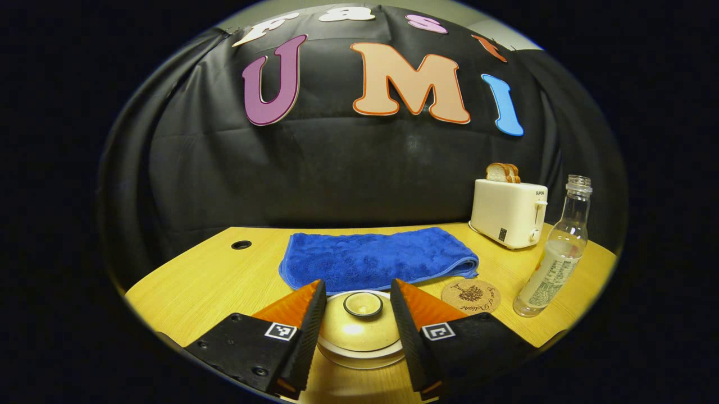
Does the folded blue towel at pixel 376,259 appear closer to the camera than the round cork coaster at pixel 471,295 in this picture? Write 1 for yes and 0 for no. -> 0
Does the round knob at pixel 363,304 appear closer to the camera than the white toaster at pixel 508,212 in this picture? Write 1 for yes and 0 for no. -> 1
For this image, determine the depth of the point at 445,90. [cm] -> about 36.9 cm
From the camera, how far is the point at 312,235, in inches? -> about 14.0 in
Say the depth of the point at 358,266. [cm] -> about 24.5 cm
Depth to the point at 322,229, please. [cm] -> about 48.8 cm
